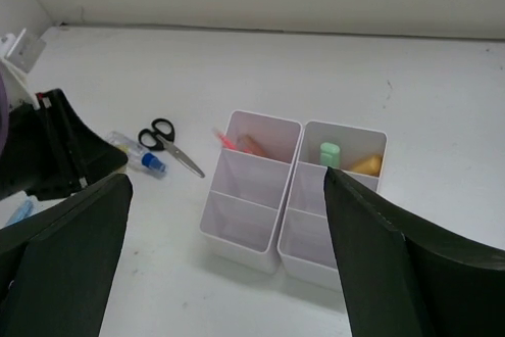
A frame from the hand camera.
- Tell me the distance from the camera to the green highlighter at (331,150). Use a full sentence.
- The green highlighter at (331,150) lies at roughly 46.4 cm from the camera.
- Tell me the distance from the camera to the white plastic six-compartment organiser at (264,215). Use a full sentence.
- The white plastic six-compartment organiser at (264,215) lies at roughly 48.4 cm from the camera.
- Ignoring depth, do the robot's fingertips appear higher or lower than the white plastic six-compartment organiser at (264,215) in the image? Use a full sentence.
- The robot's fingertips are higher in the image.
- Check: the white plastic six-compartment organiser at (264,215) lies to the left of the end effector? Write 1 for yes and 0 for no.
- 0
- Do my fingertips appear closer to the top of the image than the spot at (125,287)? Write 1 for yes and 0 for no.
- 1.
